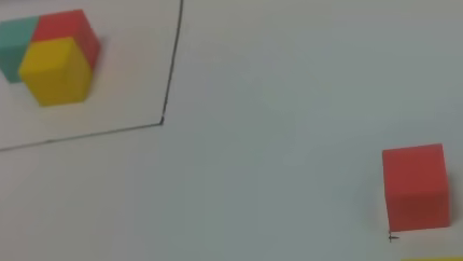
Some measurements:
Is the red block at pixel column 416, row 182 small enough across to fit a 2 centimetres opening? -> no
